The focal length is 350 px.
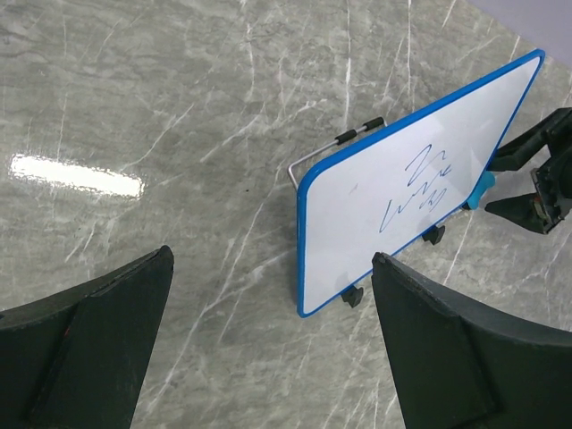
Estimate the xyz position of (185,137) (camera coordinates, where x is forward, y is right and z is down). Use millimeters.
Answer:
(346, -98, -79)

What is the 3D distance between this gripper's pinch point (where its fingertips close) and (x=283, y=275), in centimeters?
24.6

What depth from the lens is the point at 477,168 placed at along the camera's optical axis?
1.372ft

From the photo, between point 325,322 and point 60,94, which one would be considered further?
point 325,322

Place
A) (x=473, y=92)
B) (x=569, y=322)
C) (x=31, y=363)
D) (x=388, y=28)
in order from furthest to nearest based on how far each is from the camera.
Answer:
(x=569, y=322) > (x=388, y=28) > (x=473, y=92) > (x=31, y=363)

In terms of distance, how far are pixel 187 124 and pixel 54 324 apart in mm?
301

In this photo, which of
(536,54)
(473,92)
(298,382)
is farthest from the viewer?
(298,382)

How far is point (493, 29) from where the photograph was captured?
0.547 m

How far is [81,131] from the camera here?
308 millimetres

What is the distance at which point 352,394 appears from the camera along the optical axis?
0.428 meters

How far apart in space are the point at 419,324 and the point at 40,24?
1.215ft

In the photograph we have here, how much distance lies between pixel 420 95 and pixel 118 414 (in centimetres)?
49.8

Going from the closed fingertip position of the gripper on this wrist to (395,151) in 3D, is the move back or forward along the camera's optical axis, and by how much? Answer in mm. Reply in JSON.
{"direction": "forward", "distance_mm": 123}

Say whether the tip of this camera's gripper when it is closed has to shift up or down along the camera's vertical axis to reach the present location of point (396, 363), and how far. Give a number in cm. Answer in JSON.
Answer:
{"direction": "down", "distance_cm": 3.2}

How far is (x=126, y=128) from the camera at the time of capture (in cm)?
32.3

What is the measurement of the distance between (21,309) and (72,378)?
0.78 inches

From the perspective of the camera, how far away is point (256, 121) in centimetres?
37.8

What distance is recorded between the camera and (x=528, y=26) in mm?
558

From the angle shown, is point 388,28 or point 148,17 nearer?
point 148,17

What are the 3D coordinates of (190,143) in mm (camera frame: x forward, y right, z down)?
(348, -93, -73)

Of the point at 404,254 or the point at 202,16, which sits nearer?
the point at 202,16

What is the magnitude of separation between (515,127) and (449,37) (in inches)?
7.51

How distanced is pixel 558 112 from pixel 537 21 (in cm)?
23.3

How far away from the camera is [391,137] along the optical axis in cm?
25.5

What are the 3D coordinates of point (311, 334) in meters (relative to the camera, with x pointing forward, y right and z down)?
(0.404, 0.031, 0.136)

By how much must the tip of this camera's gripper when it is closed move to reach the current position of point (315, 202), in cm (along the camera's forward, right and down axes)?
(10.1, 2.8, -2.8)

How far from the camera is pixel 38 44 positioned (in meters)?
0.295
